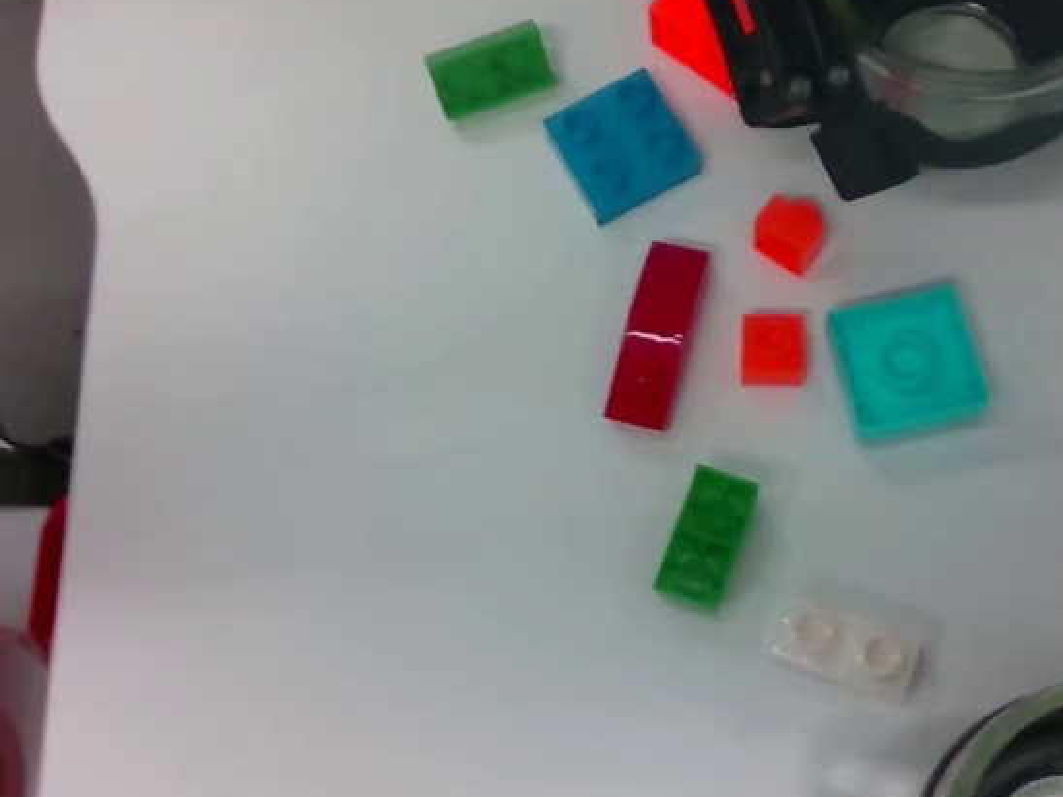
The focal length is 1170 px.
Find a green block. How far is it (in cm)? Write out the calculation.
Pixel: (485, 72)
Edge pixels: (436, 89), (546, 51)
Size in the image = √((546 - 436)² + (89 - 51)²) = 116 px
Real size ≈ 3.2 cm
Distance = focal length × real size / size in the image = 1170 × 3.2 / 116 = 32.3 cm
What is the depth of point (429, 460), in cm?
29.9
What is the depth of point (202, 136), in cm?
33.7
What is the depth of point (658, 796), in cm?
26.8
